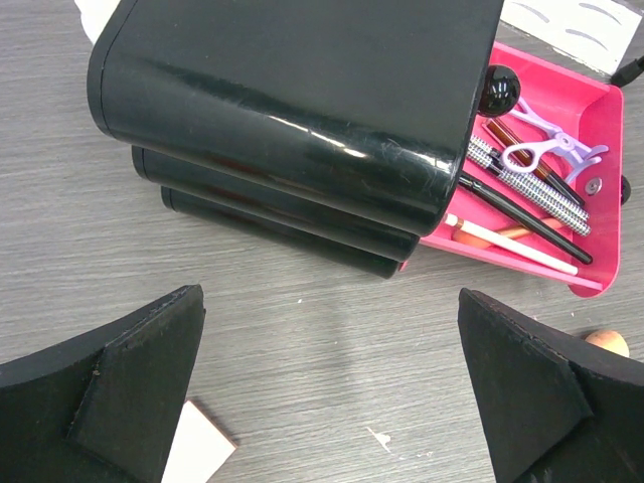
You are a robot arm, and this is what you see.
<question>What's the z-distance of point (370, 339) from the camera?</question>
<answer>Around 14.1 inches.</answer>
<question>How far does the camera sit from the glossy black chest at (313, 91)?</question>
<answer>The depth is 8.3 inches.</answer>
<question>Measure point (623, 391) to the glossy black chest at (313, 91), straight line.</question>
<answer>Best guess: 7.2 inches.</answer>
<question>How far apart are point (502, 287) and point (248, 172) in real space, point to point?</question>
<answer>About 10.2 inches, straight-line.</answer>
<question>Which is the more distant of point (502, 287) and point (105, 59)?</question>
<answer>I'd go with point (502, 287).</answer>
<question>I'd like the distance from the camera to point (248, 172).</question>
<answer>Depth: 8.9 inches.</answer>
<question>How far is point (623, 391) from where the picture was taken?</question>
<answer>Roughly 2.5 inches.</answer>
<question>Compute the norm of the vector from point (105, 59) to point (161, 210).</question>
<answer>About 7.4 inches.</answer>
